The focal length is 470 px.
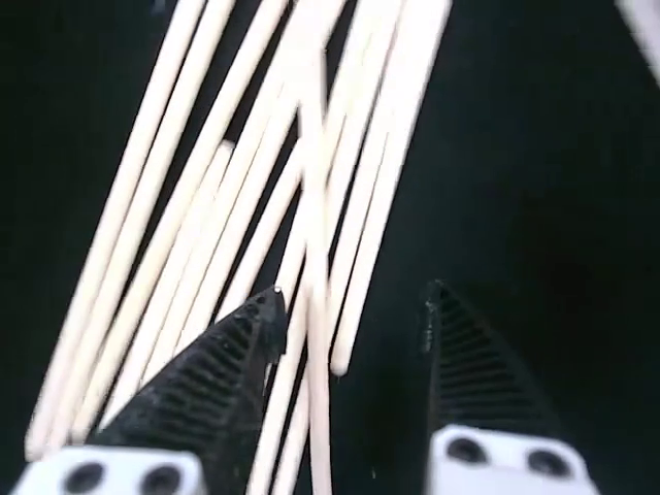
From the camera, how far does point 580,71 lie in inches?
5.50

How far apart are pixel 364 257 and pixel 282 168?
36 millimetres

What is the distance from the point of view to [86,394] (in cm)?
14.1

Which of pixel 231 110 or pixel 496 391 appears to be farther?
pixel 231 110

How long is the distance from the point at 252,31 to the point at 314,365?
0.326 ft

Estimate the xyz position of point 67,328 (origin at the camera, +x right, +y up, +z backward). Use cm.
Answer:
(-7.5, -2.5, -13.8)

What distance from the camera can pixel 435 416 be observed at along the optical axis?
3.41 inches

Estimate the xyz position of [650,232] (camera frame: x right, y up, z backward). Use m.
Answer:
(0.103, 0.003, -0.149)

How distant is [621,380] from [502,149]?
0.287 ft

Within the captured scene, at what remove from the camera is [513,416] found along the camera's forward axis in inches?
3.33

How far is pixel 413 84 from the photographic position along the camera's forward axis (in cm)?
13.6

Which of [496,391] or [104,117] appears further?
[104,117]

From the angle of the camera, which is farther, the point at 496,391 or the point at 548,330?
the point at 548,330

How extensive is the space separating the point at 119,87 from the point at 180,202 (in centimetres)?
3.5

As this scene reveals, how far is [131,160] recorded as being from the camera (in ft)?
0.434

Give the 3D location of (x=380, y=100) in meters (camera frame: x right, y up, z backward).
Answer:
(0.016, 0.041, -0.137)

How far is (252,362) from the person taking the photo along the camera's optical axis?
104 millimetres

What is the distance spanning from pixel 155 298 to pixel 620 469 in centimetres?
16.6

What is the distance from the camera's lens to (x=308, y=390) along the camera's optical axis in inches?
5.83

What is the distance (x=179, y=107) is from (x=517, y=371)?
108mm

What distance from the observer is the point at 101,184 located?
133 mm
